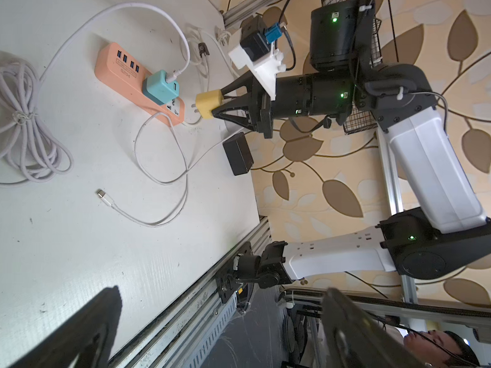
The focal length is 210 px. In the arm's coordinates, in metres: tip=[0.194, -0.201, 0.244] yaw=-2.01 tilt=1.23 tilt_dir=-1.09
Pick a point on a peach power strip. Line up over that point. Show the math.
Peach power strip: at (123, 74)
Spot straight below the gripper: (20, 284)
Error right in the image ~ 0.033 m
Error up in the image ~ 0.263 m
Image right, in the arm's axes = (cos(yaw), sin(yaw)) = (cos(-2.01), sin(-2.01)) = (-0.425, -0.905)
Image up, in the arm's axes = (-sin(yaw), cos(yaw)) = (0.905, -0.425)
Move = error right * image right + error up * image up = 0.033 * (-0.425, -0.905) + 0.263 * (0.905, -0.425) = (0.224, -0.142) m
New position = tip + move = (0.194, -0.201) + (0.224, -0.142) = (0.418, -0.343) m
Distance to move = sqrt(0.224**2 + (-0.142)**2) = 0.265 m
Already lined up (within 0.02 m)? 0.265 >= 0.02, so no
